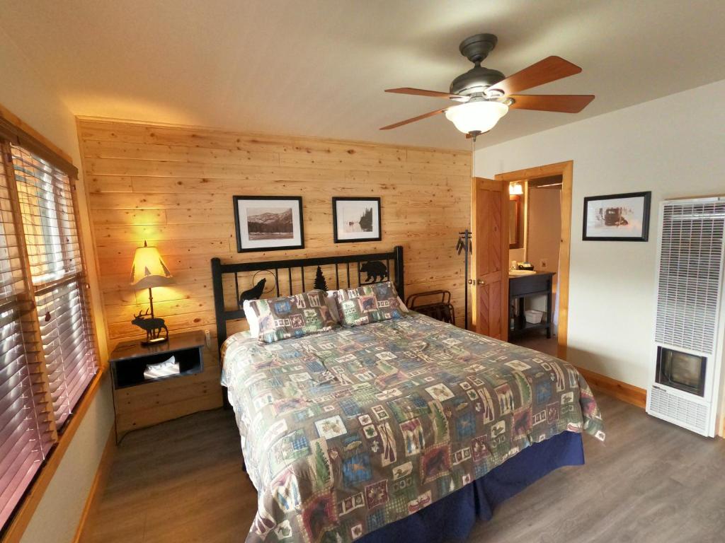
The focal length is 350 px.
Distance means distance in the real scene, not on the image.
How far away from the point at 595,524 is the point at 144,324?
315 cm

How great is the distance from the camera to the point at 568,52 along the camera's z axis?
6.08ft

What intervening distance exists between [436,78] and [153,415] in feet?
10.6

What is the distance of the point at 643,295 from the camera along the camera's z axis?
9.24ft

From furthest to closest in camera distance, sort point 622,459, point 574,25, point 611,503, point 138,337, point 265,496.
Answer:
point 138,337 → point 622,459 → point 611,503 → point 574,25 → point 265,496

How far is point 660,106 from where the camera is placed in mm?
2598

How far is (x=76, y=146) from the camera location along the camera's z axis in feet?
8.22

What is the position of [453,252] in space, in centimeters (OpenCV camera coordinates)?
(111, -23, 423)

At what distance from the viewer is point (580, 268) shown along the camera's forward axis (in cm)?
324

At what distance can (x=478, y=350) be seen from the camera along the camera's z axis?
225cm

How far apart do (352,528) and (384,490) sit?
0.18m

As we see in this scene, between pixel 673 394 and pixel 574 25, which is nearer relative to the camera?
pixel 574 25

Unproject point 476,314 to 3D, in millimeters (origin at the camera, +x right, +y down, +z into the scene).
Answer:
(1110, 418, 3373)

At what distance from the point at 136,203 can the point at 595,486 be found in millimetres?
3712

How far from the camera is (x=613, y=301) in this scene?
3021 millimetres

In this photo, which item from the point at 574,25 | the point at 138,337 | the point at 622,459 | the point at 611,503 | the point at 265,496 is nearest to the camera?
the point at 265,496

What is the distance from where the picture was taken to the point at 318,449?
1382 mm

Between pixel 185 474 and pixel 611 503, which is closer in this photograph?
pixel 611 503

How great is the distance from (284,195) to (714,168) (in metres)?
3.28

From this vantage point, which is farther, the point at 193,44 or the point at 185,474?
the point at 185,474

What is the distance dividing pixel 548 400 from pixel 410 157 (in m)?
2.81

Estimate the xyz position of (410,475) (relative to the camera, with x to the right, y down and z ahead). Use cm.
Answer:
(21, 89, 151)

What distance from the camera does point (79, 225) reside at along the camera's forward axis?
7.57ft
